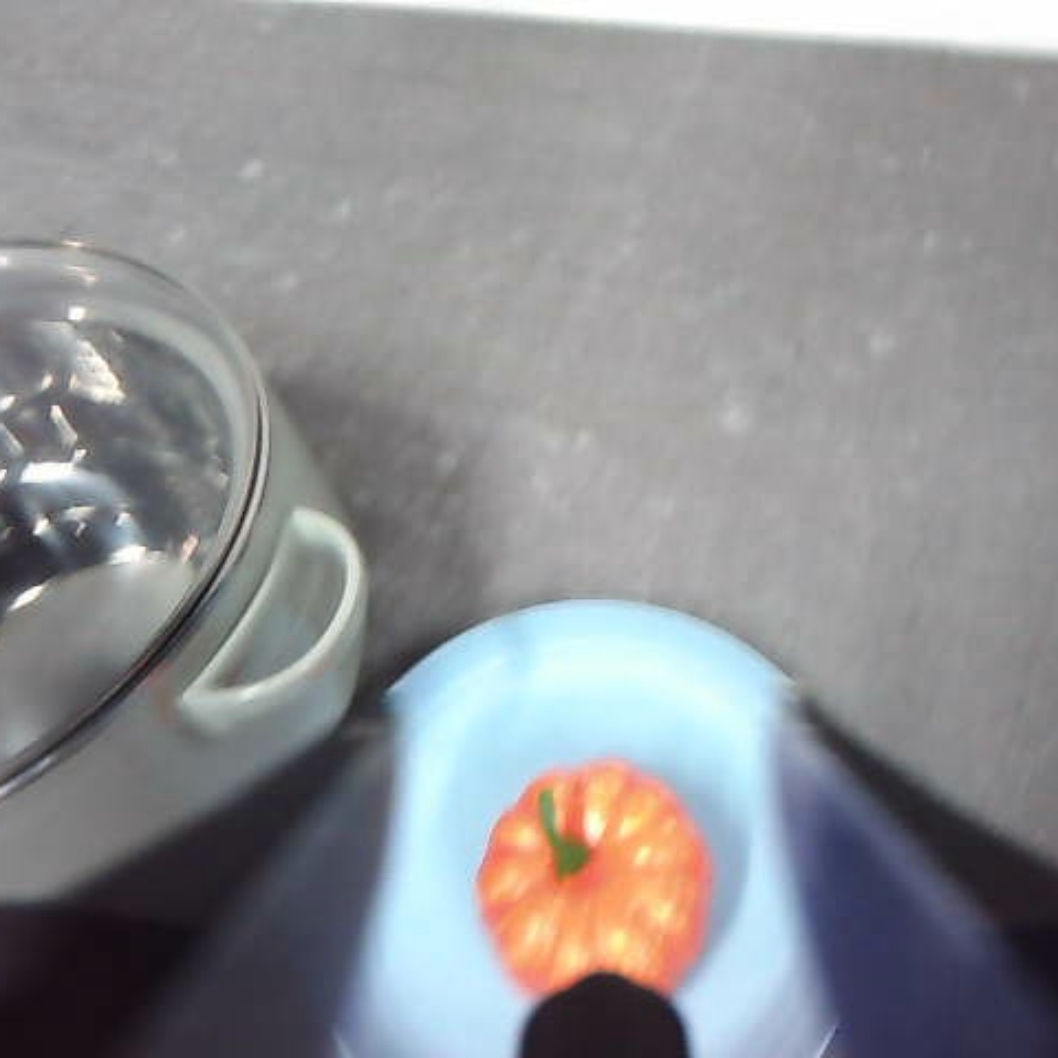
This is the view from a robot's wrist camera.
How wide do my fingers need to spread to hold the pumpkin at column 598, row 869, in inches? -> 2.9 in
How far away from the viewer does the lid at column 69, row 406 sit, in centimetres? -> 41.4 cm
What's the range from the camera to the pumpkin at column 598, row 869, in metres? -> 0.315 m
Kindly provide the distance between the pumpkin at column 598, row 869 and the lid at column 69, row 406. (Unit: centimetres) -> 28.7 cm
